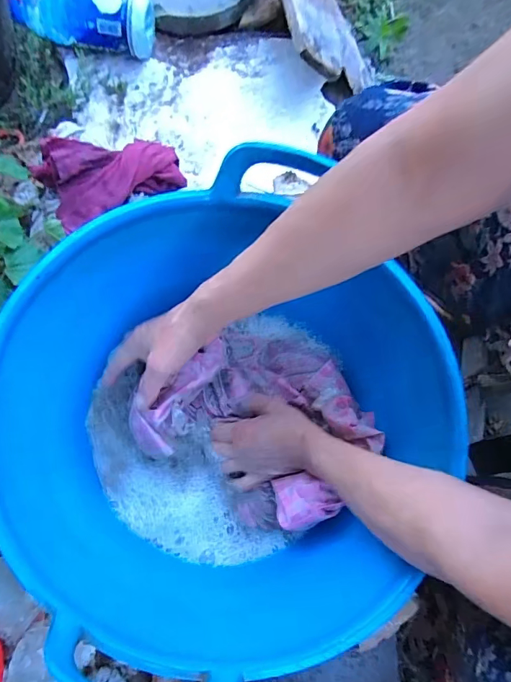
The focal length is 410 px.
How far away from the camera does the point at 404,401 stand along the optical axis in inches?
16.02

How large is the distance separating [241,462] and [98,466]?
16.2 cm

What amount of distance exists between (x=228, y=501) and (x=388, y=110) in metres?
0.417

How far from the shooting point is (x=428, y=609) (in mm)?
363

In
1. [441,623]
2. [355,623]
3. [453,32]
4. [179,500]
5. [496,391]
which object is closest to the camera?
[355,623]

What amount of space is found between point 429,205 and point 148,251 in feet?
0.843

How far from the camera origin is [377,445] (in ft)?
1.345

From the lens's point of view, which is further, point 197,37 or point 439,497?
point 197,37

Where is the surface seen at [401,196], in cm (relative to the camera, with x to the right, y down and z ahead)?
(8.7, -8.3, 27.3)

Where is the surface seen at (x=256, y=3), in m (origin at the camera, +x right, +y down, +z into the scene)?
(-0.003, -0.519, 0.744)

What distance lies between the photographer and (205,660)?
0.273 m

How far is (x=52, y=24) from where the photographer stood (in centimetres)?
65.5

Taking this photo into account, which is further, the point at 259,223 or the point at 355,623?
the point at 259,223

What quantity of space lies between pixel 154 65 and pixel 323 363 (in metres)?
0.553

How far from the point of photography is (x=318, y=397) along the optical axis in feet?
1.473

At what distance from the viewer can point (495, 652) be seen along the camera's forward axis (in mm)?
246

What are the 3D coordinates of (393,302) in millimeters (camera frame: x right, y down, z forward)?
(131, -32, 418)

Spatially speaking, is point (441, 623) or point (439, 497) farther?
point (441, 623)

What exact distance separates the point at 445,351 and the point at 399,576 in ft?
0.638

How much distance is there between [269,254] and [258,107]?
47.3 centimetres

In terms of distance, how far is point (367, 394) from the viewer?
44.5 centimetres

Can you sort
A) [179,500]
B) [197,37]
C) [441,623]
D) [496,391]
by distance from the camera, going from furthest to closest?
[197,37] > [496,391] > [179,500] > [441,623]

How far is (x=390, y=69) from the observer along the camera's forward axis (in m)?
0.818
